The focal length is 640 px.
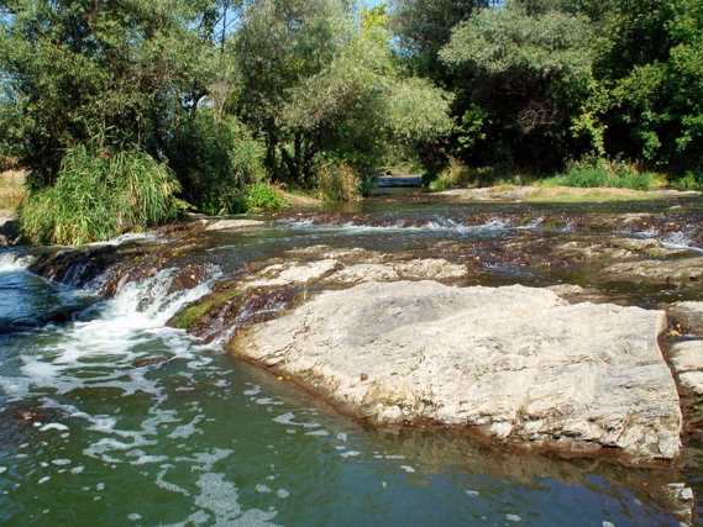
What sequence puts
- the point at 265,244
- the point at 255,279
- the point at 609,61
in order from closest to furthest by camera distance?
1. the point at 255,279
2. the point at 265,244
3. the point at 609,61

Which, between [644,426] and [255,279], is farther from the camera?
[255,279]

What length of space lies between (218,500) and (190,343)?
4798 millimetres

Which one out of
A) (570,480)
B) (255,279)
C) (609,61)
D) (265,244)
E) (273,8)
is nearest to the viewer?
(570,480)

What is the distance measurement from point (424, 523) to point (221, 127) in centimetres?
2218

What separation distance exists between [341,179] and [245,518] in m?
24.8

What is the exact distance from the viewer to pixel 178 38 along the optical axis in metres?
19.5

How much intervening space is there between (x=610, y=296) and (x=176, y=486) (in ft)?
23.2

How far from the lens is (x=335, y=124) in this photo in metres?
28.3

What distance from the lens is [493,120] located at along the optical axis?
35.4m

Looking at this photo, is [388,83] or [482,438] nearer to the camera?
[482,438]

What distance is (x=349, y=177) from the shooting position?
2913 cm

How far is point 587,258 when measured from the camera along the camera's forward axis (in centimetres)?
1293

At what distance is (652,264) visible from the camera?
11.6m

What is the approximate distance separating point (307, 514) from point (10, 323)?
8294 mm

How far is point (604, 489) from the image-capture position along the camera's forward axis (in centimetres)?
517

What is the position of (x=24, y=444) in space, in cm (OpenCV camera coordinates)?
(-323, 179, 633)

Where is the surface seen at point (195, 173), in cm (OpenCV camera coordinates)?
(-575, -333, 2369)

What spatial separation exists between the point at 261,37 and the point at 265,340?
2050 centimetres

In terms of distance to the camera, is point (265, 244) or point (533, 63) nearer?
point (265, 244)

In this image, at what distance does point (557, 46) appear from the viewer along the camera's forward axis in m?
29.5

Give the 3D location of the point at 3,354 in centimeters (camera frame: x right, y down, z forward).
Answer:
(-511, 134, 941)

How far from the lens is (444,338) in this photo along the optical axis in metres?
7.22
